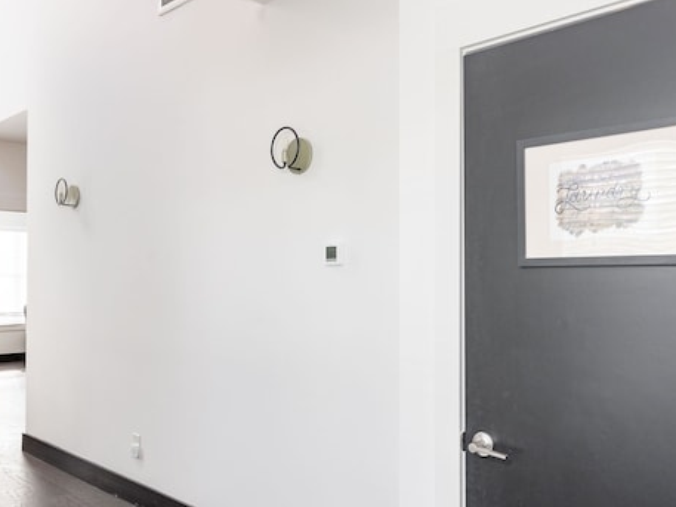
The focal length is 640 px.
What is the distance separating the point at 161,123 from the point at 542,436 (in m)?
2.91

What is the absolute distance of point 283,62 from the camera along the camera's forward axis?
2.99 metres

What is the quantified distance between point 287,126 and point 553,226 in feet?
5.12

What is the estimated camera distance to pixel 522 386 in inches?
69.4

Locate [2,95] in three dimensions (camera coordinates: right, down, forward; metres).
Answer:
(-2.90, -1.36, 5.69)

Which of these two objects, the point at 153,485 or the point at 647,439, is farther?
the point at 153,485

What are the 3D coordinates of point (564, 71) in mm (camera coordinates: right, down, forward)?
(608, -488, 1708)

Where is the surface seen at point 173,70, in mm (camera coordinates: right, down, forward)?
(-931, -1040, 3711)

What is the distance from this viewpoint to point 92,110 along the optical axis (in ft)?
14.6

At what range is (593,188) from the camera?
163 cm

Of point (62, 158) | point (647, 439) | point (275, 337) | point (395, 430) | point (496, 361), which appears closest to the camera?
point (647, 439)

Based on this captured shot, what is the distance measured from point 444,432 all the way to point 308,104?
1.59 metres

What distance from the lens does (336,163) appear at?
272cm

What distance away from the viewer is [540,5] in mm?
1755

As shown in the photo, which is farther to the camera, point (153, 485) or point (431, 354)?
point (153, 485)

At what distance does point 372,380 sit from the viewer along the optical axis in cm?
255

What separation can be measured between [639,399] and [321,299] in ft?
4.86

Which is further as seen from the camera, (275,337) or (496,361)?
(275,337)

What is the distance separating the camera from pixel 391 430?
247 centimetres

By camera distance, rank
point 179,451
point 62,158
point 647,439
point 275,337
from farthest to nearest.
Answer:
point 62,158
point 179,451
point 275,337
point 647,439

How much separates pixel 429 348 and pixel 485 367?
0.21 metres

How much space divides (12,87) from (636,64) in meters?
5.34

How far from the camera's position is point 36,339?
5.12 meters
